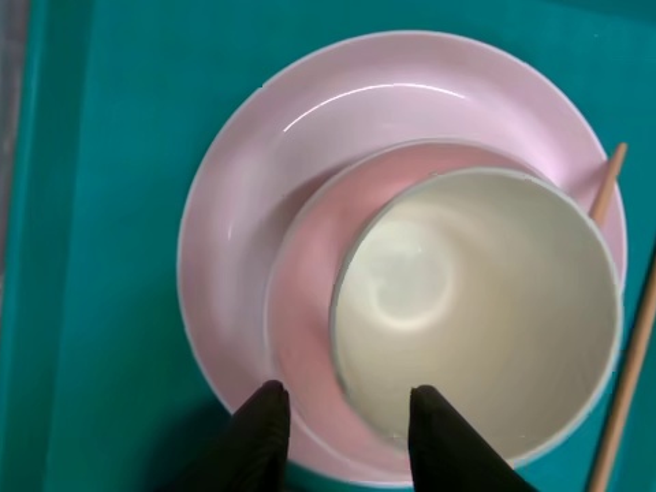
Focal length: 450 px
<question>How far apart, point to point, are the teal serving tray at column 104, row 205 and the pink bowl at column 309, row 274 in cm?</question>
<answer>About 9.5cm apart.</answer>
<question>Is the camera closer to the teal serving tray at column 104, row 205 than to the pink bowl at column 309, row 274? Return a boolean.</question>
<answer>False</answer>
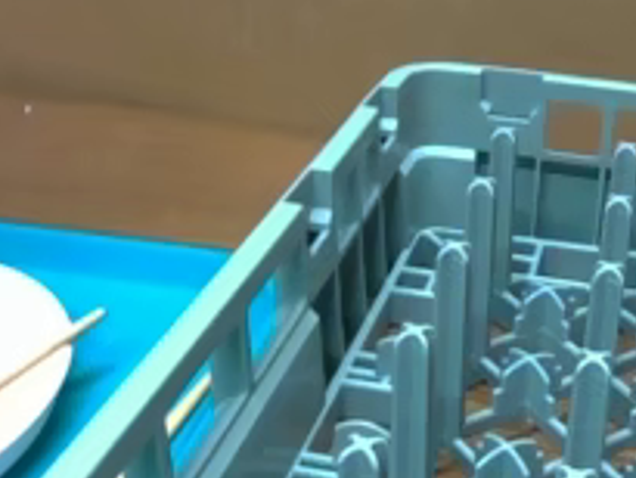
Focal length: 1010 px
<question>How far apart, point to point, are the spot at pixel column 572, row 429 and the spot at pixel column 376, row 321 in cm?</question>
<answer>About 13.1cm apart.</answer>
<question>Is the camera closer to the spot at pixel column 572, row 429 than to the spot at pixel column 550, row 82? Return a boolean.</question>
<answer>True</answer>
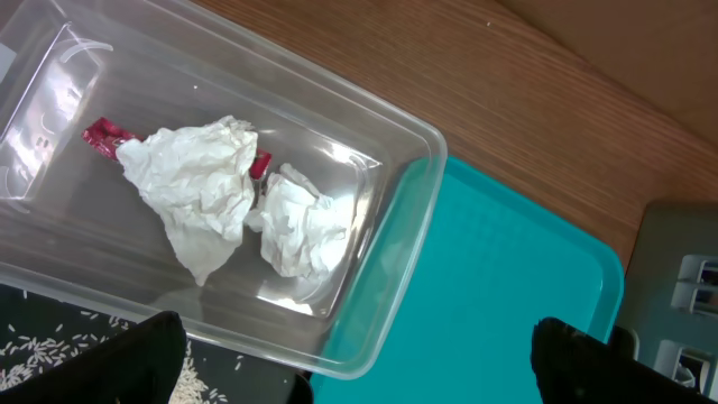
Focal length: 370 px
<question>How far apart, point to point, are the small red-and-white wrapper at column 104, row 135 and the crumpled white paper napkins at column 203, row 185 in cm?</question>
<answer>About 7.7cm apart.</answer>
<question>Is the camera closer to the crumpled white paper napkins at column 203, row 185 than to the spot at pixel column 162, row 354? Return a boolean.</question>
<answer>False</answer>
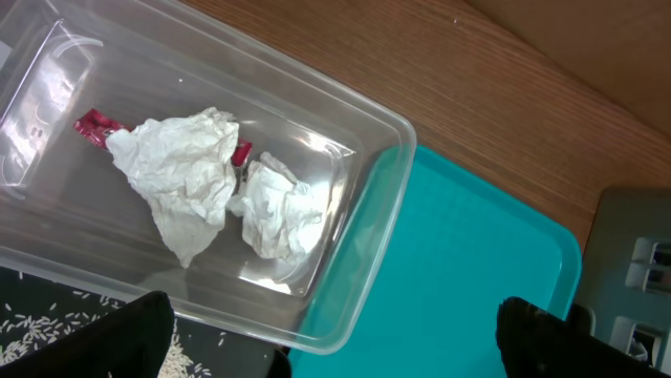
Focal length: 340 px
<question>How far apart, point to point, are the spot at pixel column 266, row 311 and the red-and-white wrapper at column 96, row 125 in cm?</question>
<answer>About 21.5cm apart.</answer>
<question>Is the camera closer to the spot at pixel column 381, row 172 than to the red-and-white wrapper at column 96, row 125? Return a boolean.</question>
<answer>False</answer>
